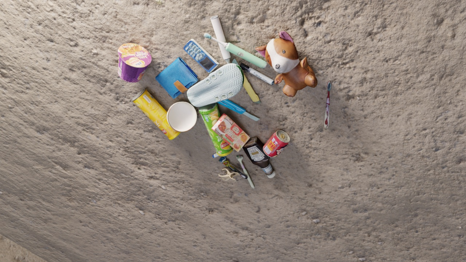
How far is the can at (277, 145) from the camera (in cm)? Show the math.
Opposite edges: (286, 132), (266, 154)
Real span parallel to the image plane ~ 11.2 cm
Span in pixels = sqrt((286 - 266)**2 + (154 - 132)**2) = 30 px
Focal length ~ 330 px
Depth = focal length * real span / span in pixels = 330 * 11.2 / 30 = 123.2 cm
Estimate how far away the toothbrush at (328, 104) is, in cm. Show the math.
Opposite edges: (329, 81), (326, 128)
Real span parallel to the image plane ~ 16.0 cm
Span in pixels = sqrt((329 - 326)**2 + (128 - 81)**2) = 47 px
Depth = focal length * real span / span in pixels = 330 * 16.0 / 47 = 112.3 cm
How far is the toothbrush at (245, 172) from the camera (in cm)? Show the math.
Opposite edges: (238, 155), (254, 188)
Real span parallel to the image plane ~ 15.6 cm
Span in pixels = sqrt((254 - 238)**2 + (188 - 155)**2) = 37 px
Depth = focal length * real span / span in pixels = 330 * 15.6 / 37 = 139.1 cm
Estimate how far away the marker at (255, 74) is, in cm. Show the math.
Opposite edges: (239, 64), (274, 83)
Real span parallel to the image plane ~ 13.2 cm
Span in pixels = sqrt((274 - 239)**2 + (83 - 64)**2) = 40 px
Depth = focal length * real span / span in pixels = 330 * 13.2 / 40 = 108.9 cm
